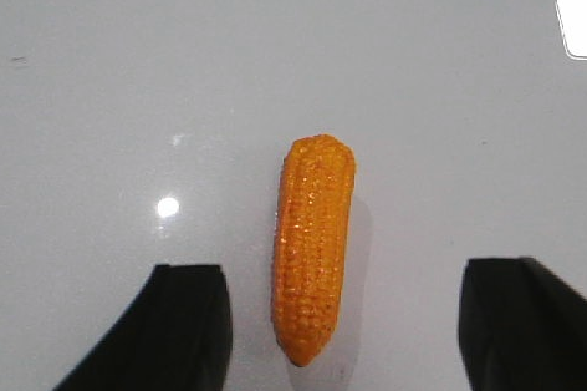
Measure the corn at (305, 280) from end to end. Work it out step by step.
Physical size ~ 13.5 cm
Edges: (296, 364), (322, 135)
Size in pixels = sqrt((322 - 296)**2 + (364 - 135)**2) = 230 px
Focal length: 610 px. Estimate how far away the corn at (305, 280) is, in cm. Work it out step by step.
Depth = focal length * physical size / size in pixels = 610 * 13.5 / 230 = 35.8 cm
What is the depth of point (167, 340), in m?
0.092
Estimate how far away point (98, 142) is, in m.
0.423
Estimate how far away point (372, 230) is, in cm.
39.3
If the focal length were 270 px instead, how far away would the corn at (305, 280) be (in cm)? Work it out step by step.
Depth = focal length * physical size / size in pixels = 270 * 13.5 / 230 = 15.8 cm
